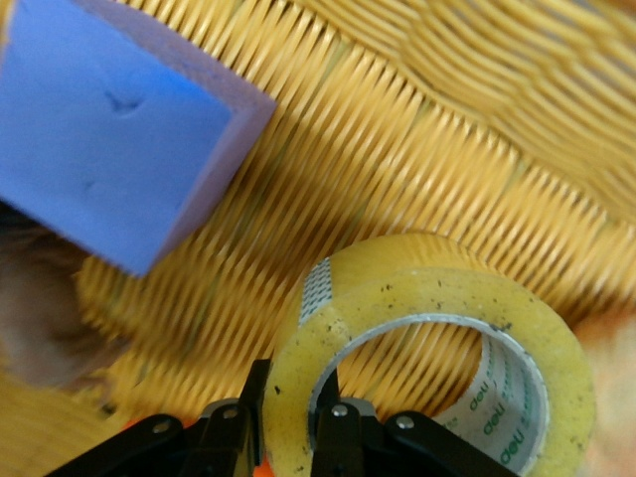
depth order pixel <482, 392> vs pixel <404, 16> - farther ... Pixel <482, 392>
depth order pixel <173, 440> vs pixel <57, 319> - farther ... Pixel <57, 319>
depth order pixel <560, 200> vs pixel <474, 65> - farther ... Pixel <560, 200>
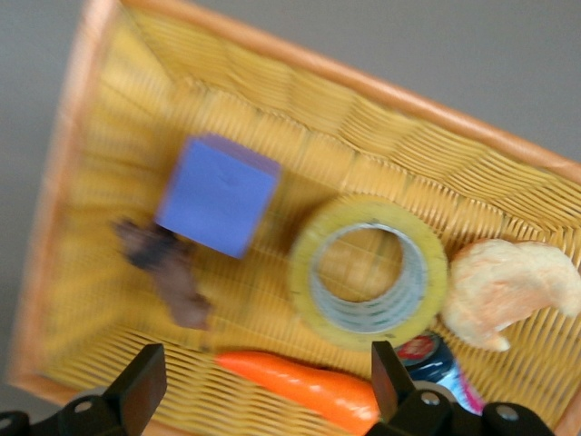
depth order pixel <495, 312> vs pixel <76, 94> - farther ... Pixel <495, 312>
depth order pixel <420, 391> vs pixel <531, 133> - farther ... Pixel <531, 133>
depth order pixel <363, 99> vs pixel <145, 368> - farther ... Pixel <363, 99>
